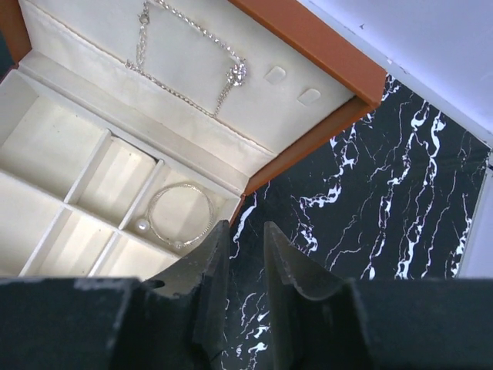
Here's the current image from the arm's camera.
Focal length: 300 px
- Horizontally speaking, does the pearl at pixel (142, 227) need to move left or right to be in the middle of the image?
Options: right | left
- right
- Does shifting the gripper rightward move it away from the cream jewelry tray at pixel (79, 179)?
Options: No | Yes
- Yes
